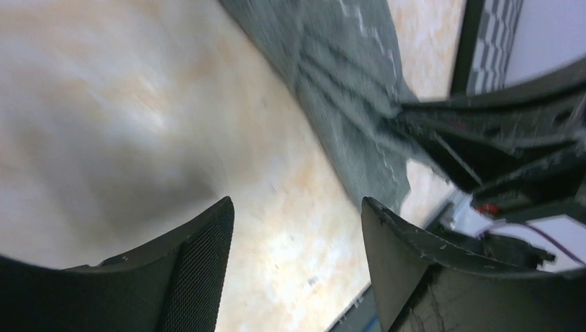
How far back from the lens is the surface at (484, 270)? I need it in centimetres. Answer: Looks like 6.2cm.
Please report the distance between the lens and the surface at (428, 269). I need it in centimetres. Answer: It's roughly 7.3cm from the lens.
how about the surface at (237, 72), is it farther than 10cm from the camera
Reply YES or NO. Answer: YES.
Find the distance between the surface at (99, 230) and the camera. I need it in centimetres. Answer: 11.5cm.
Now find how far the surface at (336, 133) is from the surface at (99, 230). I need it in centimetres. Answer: It's about 14.3cm.
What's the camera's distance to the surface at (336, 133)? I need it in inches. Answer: Depth: 7.9in.
